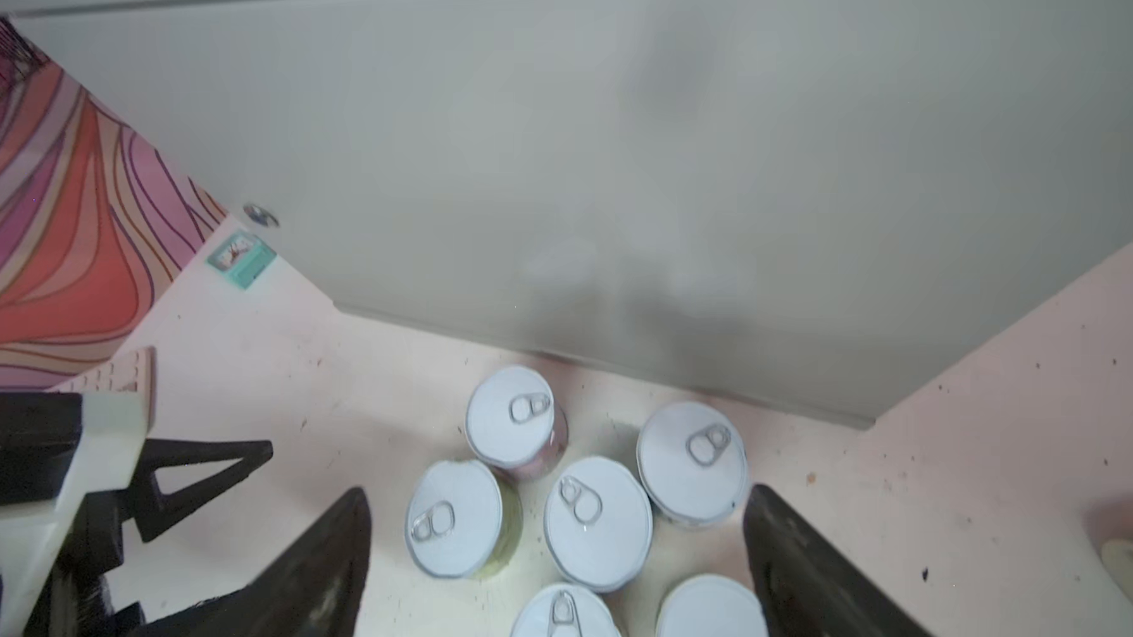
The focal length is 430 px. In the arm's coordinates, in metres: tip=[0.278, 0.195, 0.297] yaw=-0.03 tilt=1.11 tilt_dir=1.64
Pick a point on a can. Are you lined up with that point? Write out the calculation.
Can: at (597, 507)
Where the gripper would land if lowered straight down: (617, 569)
Gap right in the image ≈ -0.010 m
Gap up in the image ≈ 0.034 m
Image right, in the arm's axes = (cos(yaw), sin(yaw)) = (cos(-0.03), sin(-0.03)) = (1.000, -0.030)
Image up, in the arm's axes = (-sin(yaw), cos(yaw)) = (0.030, 1.000)
Move = gap right × image right + gap up × image up = -0.010 × (1.000, -0.030) + 0.034 × (0.030, 1.000) = (-0.009, 0.034) m
Target = tip + move = (0.278, 0.195) + (-0.009, 0.034) = (0.269, 0.229) m
Distance to move = √((-0.009)² + 0.034²) = 0.035 m
Lined up (within 0.02 m)? 0.035 ≥ 0.02, so no
